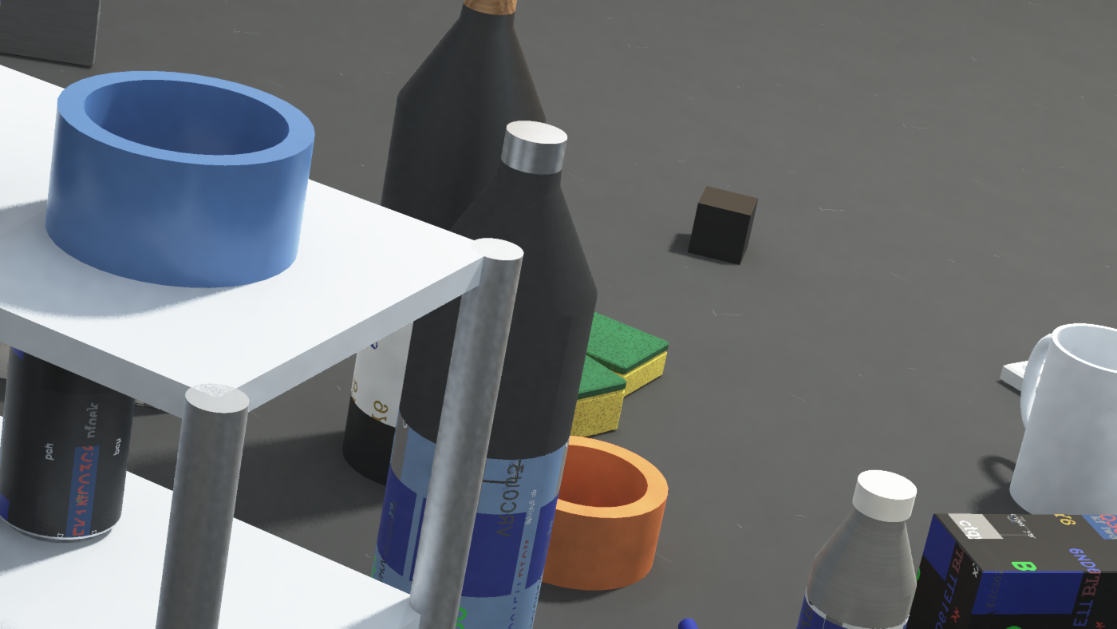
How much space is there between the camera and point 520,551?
1.27 metres

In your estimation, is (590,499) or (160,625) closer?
(160,625)

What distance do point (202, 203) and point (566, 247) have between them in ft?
1.15

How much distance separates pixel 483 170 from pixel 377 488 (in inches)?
8.40

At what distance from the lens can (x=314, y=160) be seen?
200.7cm

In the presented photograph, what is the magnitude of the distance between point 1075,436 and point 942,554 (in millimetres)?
221

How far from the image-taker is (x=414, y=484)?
4.140 ft

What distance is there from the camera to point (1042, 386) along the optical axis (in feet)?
5.36

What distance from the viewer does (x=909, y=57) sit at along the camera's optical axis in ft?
8.40

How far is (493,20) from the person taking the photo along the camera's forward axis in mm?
1439

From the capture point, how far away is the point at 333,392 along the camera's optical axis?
1633 mm

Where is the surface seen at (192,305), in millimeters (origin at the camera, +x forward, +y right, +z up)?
(900, -130, 3)

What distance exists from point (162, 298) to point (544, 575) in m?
0.59

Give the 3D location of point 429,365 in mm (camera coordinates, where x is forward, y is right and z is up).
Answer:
(1239, -63, -25)

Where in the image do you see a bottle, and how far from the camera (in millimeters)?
(522, 398), 1232 millimeters

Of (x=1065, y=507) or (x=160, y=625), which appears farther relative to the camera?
(x=1065, y=507)

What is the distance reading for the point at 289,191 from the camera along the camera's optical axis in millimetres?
924

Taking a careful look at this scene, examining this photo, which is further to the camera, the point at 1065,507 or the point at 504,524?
the point at 1065,507
